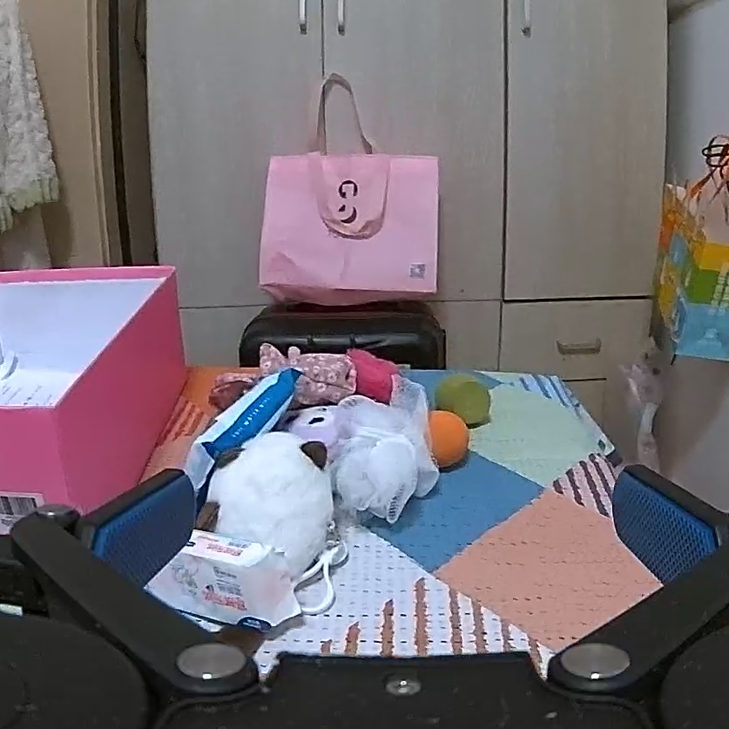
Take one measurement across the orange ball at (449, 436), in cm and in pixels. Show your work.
Real size ≈ 4.1 cm
Edge pixels: (447, 410), (452, 468)
Size in pixels = sqrt((452 - 447)^2 + (468 - 410)^2) = 58 px
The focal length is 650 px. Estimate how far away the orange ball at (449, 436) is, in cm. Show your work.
Depth = focal length * real size / size in pixels = 650 * 4.1 / 58 = 45.9 cm
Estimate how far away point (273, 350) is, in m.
0.48
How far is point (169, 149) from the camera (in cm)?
119.2
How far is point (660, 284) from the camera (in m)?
1.11
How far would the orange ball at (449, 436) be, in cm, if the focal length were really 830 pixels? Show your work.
Depth = focal length * real size / size in pixels = 830 * 4.1 / 58 = 58.7 cm
